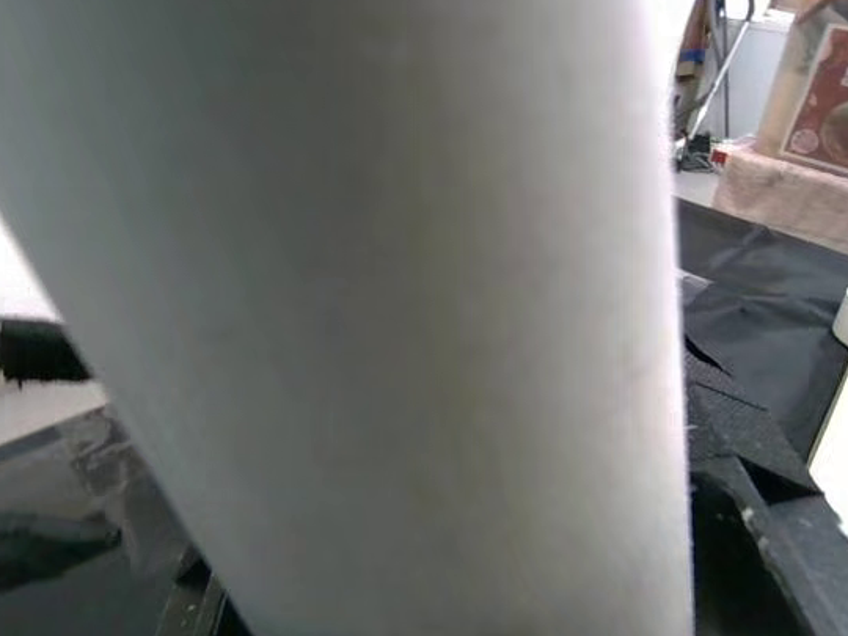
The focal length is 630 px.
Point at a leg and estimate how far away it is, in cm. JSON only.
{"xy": [330, 247], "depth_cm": 4.5}
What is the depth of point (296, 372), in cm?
4.9
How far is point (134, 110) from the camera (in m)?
0.042
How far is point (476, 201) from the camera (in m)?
0.045
